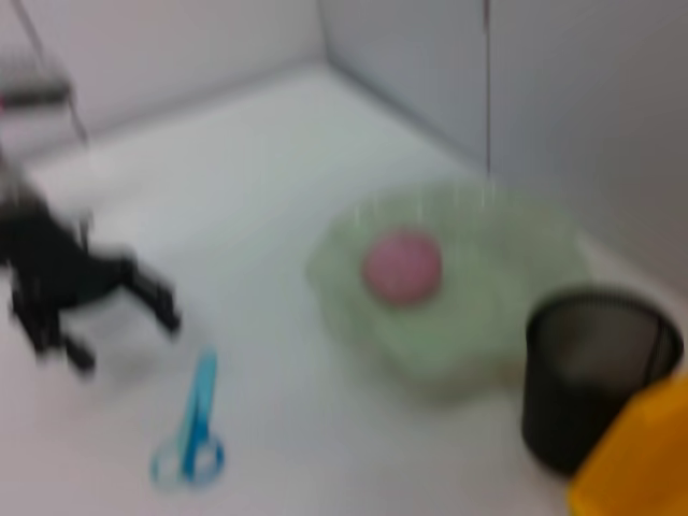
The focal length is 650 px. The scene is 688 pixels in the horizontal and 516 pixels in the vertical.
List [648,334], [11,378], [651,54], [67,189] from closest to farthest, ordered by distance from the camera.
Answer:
[648,334]
[651,54]
[11,378]
[67,189]

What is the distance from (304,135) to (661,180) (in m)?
0.436

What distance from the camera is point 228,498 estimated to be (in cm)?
43.8

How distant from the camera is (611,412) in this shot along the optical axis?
1.163 feet

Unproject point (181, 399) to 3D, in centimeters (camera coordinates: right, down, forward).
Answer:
(-13.2, 10.9, 50.8)

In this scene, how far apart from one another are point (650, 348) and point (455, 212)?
0.243 m

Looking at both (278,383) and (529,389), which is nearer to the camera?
(529,389)

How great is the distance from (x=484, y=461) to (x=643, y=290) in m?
0.209

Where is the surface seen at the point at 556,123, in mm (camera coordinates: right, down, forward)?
(175, -116, 561)

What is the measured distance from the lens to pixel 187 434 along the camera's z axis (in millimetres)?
477

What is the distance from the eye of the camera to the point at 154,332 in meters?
0.568

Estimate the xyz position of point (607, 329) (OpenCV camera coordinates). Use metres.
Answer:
(0.154, 0.042, 0.393)

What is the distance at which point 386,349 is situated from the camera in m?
0.516

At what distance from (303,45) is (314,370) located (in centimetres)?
60.4

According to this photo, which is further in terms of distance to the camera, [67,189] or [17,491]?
[67,189]

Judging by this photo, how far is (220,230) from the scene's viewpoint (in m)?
0.670

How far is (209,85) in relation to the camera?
3.044ft

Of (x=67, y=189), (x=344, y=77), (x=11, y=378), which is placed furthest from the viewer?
(x=344, y=77)

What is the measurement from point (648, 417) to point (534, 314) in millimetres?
86

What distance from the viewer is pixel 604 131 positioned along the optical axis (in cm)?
51.4

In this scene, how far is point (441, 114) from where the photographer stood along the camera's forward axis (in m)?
0.737

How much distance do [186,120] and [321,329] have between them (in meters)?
0.448

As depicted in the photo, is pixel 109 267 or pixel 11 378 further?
pixel 11 378
